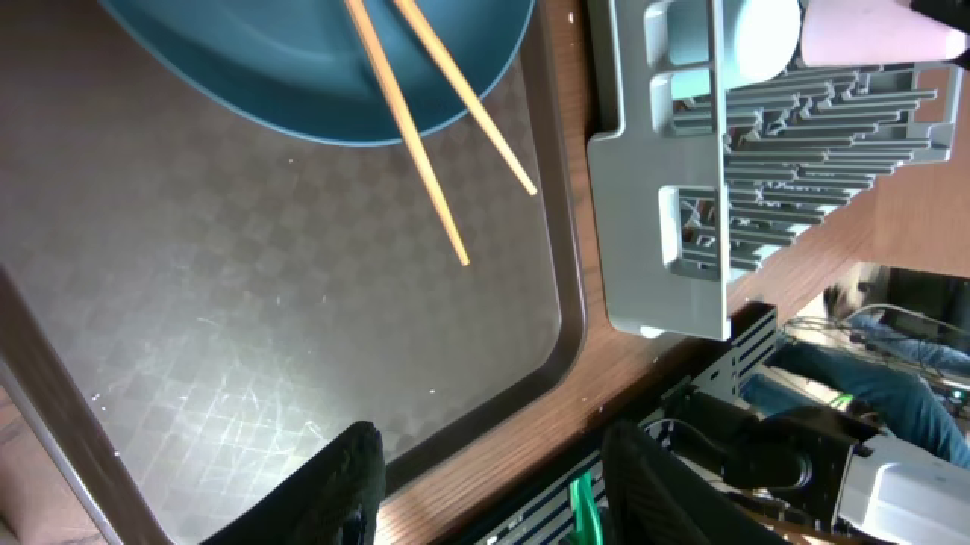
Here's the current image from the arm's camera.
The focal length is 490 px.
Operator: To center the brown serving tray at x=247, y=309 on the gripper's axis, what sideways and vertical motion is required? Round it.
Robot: left 5 inches, then down 2 inches
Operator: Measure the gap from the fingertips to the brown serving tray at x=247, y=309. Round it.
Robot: around 7 inches
